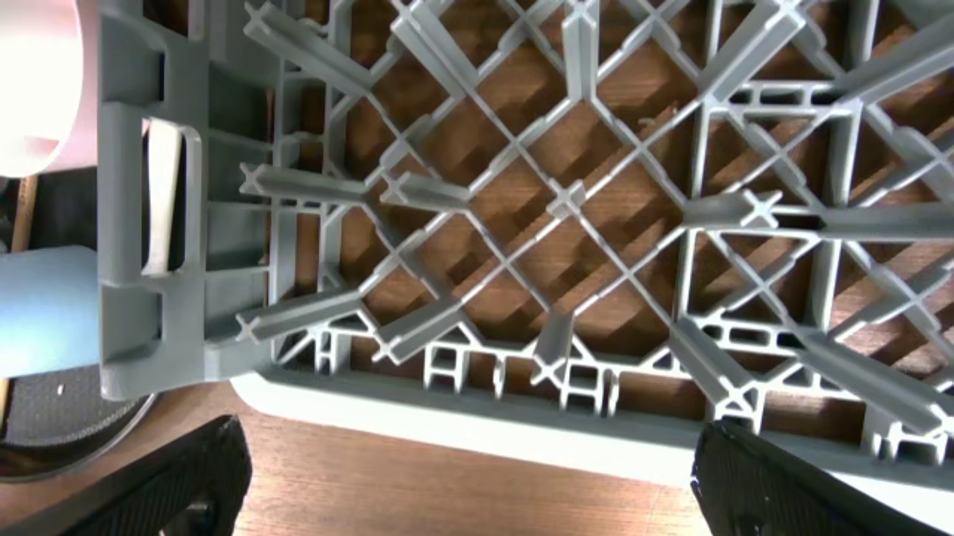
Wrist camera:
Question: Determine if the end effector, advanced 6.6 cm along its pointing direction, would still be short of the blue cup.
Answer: yes

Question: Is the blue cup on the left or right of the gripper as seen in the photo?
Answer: left

